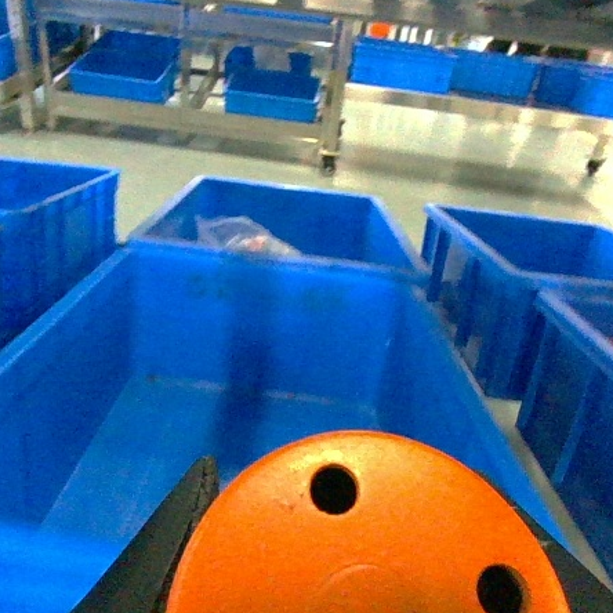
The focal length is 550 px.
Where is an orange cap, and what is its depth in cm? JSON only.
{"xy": [373, 575], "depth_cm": 5.9}
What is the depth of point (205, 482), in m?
0.084
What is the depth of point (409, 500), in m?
0.064
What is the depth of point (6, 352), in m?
0.360
